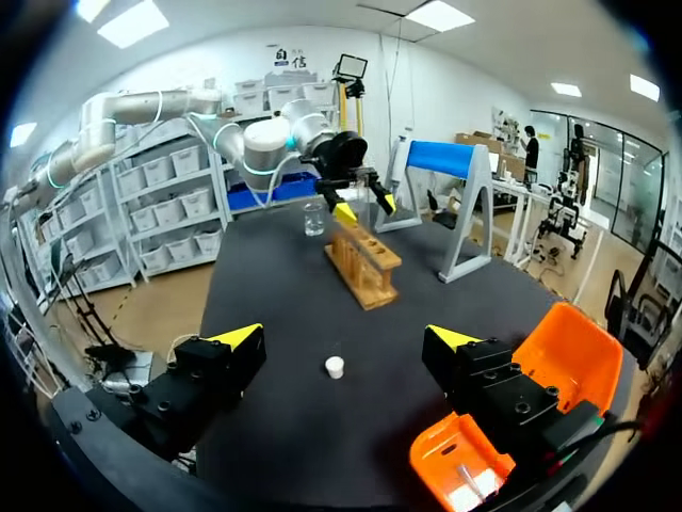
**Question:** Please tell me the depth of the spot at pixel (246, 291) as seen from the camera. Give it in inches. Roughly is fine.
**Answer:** 17in

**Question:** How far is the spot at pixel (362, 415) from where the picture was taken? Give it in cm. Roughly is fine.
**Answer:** 21cm

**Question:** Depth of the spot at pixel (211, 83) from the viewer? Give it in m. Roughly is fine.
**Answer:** 1.28m

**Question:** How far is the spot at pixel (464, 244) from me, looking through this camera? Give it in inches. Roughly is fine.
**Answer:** 22in

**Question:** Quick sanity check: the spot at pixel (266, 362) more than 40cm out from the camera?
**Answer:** no

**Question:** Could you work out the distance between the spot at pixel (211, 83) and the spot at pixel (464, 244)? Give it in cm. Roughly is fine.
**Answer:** 217cm

